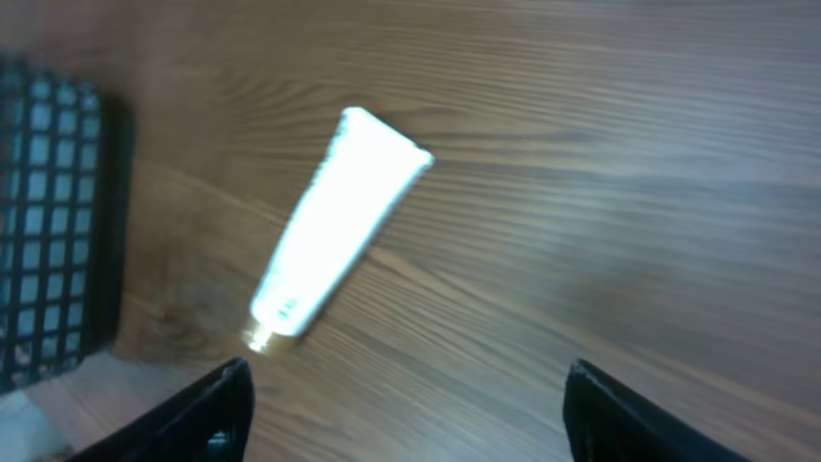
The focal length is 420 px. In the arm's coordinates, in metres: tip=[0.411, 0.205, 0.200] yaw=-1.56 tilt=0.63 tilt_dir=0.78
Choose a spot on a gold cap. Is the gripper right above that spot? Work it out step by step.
Gold cap: at (266, 342)
Going straight down, the gripper lands at: (548, 284)
Error right in the picture ≈ -0.237 m
Error up in the picture ≈ -0.063 m
Picture right, in the arm's axes = (cos(yaw), sin(yaw)) = (cos(-1.56), sin(-1.56)) = (0.011, -1.000)
Picture up, in the arm's axes = (-sin(yaw), cos(yaw)) = (1.000, 0.011)
Move = error right × picture right + error up × picture up = -0.237 × (0.011, -1.000) + (-0.063) × (1.000, 0.011) = (-0.066, 0.236) m
Goal = tip + move = (0.411, 0.205) + (-0.066, 0.236) = (0.345, 0.441) m
Distance to move = √((-0.066)² + 0.236²) = 0.245 m
Lined up (within 0.02 m)? 0.245 ≥ 0.02, so no
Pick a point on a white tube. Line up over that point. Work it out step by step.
White tube: at (375, 164)
Going straight down, the gripper lands at: (548, 284)
Error right in the picture ≈ -0.118 m
Error up in the picture ≈ 0.083 m
Picture right, in the arm's axes = (cos(yaw), sin(yaw)) = (cos(-1.56), sin(-1.56)) = (0.011, -1.000)
Picture up, in the arm's axes = (-sin(yaw), cos(yaw)) = (1.000, 0.011)
Move = error right × picture right + error up × picture up = -0.118 × (0.011, -1.000) + 0.083 × (1.000, 0.011) = (0.082, 0.119) m
Goal = tip + move = (0.411, 0.205) + (0.082, 0.119) = (0.493, 0.324) m
Distance to move = √(0.082² + 0.119²) = 0.145 m
Already lined up (within 0.02 m)? 0.145 ≥ 0.02, so no
